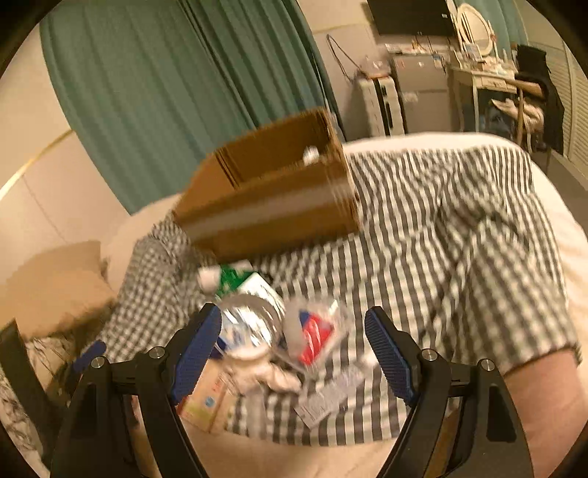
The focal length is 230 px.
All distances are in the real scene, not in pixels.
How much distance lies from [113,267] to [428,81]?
2121mm

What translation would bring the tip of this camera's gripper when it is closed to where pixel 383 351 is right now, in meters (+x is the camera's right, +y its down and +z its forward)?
(0.039, 0.011, -0.041)

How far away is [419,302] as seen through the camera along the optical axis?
0.799 ft

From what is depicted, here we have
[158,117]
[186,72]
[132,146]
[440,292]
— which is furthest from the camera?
[186,72]

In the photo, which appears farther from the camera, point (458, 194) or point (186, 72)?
point (186, 72)

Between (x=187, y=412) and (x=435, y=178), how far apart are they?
51.3cm

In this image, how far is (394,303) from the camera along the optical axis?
256 mm

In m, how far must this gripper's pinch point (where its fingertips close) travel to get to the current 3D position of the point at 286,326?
0.12

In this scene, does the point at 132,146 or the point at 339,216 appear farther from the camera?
the point at 132,146

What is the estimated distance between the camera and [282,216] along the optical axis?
0.31 meters

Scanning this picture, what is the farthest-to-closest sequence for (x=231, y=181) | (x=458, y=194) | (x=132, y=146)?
(x=132, y=146), (x=231, y=181), (x=458, y=194)

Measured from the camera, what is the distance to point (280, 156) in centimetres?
47.6

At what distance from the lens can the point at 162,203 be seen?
79.3cm

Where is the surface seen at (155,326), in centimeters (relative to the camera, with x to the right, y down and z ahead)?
(-26.4, 15.3, 35.5)

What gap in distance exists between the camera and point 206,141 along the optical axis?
145.0 cm

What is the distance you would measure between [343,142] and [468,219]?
152.5cm

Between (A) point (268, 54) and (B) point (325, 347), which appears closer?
(B) point (325, 347)

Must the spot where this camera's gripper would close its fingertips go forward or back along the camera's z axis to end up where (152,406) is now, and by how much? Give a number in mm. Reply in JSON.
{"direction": "back", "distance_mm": 83}

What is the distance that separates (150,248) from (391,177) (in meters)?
0.56

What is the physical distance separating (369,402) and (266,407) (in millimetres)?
121

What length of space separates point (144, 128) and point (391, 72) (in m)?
1.68

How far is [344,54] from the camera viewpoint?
1.37 meters

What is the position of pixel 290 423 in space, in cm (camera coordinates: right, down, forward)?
(-0.4, 20.1, 19.9)

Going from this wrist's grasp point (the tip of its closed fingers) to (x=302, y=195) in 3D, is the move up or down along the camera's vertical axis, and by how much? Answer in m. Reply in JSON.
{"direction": "up", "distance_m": 0.102}

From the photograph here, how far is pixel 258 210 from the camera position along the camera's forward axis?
304mm

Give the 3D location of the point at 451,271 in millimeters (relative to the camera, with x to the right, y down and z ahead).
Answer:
(211, 34, 250)

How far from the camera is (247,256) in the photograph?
1.251ft
